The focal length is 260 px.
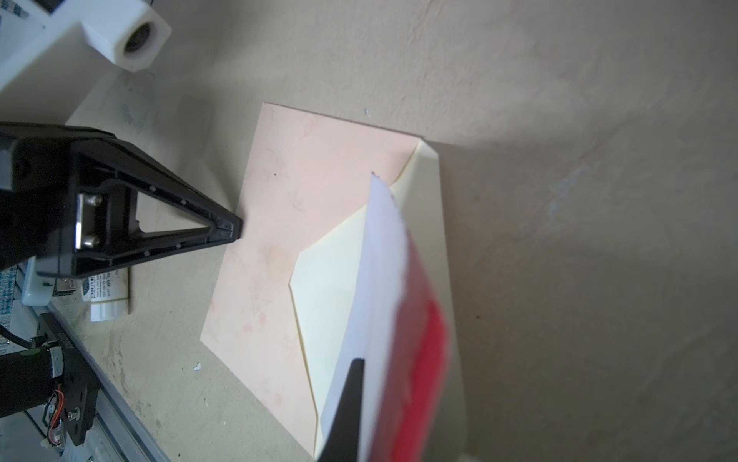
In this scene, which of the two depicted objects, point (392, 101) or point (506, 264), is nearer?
point (506, 264)

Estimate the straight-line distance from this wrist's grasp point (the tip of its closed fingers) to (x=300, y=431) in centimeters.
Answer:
8.0

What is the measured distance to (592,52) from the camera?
88mm

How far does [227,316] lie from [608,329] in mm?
197

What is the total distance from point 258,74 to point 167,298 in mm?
182

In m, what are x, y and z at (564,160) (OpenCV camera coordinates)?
(0.069, -0.022, 0.090)

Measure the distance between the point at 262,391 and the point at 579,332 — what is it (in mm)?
162

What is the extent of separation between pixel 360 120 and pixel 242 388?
16.9 centimetres

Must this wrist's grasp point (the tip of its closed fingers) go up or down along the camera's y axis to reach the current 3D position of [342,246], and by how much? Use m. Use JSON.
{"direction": "up", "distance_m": 0.041}

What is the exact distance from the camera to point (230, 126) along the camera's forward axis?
7.14 inches

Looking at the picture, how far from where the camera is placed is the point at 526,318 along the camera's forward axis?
94 millimetres

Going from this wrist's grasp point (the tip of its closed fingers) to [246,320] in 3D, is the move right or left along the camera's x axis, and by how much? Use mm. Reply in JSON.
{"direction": "left", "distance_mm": 74}

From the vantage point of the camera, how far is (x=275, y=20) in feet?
0.535

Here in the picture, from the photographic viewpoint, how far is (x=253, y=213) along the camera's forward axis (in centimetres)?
16.6

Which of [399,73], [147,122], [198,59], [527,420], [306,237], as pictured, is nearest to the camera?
[527,420]

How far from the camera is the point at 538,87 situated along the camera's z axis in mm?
95

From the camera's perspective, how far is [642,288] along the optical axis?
80 millimetres

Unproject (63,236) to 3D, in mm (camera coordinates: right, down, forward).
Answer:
(-147, 4, 127)

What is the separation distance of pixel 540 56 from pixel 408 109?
0.167 feet

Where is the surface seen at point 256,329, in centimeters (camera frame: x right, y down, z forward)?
(-6.7, 5.9, 16.1)

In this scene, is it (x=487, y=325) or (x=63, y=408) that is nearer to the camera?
(x=487, y=325)

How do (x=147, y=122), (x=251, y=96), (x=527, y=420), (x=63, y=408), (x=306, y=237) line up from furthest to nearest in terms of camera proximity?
(x=63, y=408)
(x=147, y=122)
(x=251, y=96)
(x=306, y=237)
(x=527, y=420)

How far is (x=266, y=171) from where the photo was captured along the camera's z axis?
16.2 cm

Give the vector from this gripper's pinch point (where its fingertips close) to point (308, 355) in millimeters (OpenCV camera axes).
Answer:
(-29, 13, 45)

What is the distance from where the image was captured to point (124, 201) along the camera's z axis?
0.146 metres

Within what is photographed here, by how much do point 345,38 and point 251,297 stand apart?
0.150 metres

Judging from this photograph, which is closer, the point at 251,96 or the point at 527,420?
the point at 527,420
